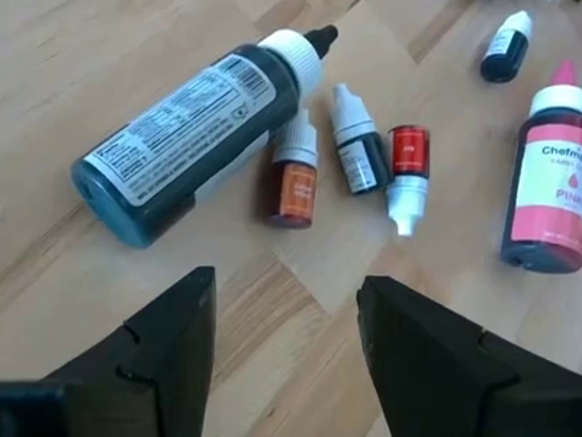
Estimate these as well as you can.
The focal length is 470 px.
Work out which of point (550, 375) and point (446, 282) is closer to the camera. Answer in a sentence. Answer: Point (550, 375) is closer.
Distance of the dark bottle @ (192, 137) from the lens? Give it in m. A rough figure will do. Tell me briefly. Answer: Depth: 0.15 m.
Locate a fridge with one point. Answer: I can't tell, because I don't see any fridge.
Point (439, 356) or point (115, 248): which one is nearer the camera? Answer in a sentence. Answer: Point (439, 356) is closer to the camera.
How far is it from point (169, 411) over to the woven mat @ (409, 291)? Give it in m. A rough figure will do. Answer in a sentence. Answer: I can't answer that: there isn't a woven mat in the photo.
